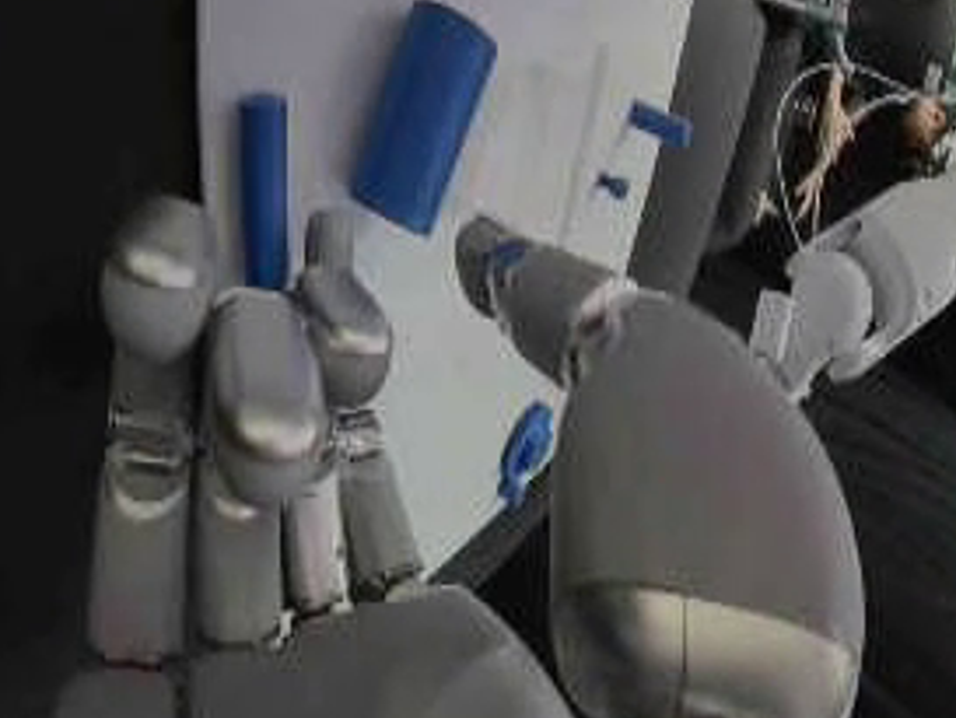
**Question:** How wide does the cylinder measure? No need to be exact.
**Answer:** 0.03m

**Question:** Depth reading at the cylinder? No need to be exact.
**Answer:** 0.15m

